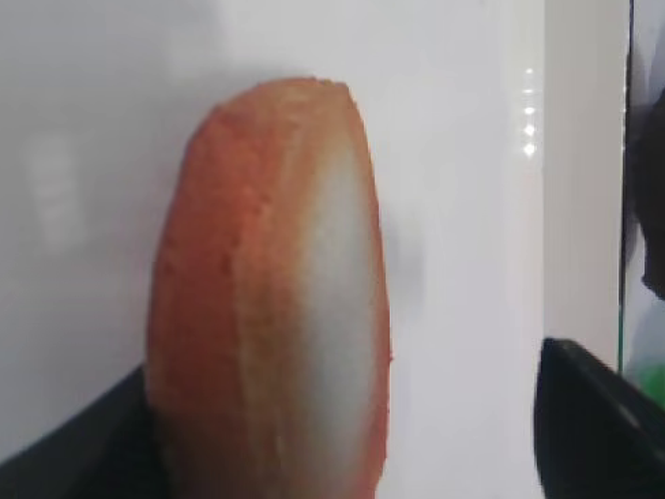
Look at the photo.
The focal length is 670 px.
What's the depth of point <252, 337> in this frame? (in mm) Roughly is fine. 89mm.
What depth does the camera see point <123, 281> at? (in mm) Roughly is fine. 152mm.
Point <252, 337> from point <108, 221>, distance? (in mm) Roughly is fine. 72mm.
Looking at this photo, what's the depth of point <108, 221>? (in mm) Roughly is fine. 148mm.
